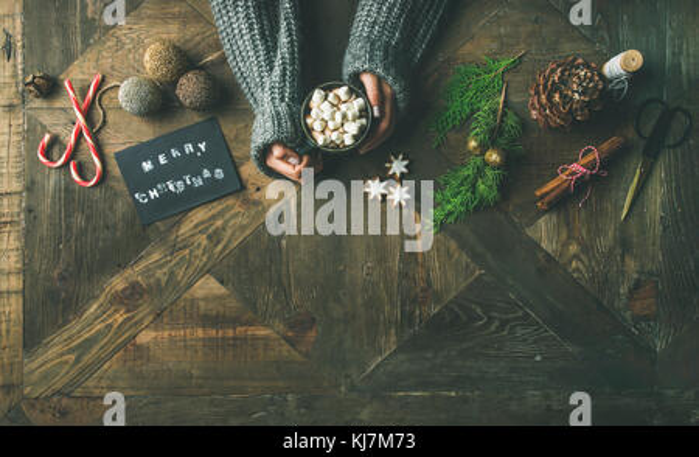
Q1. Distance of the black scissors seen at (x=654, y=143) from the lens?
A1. 0.771m

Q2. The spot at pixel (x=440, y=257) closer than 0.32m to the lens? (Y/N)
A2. N

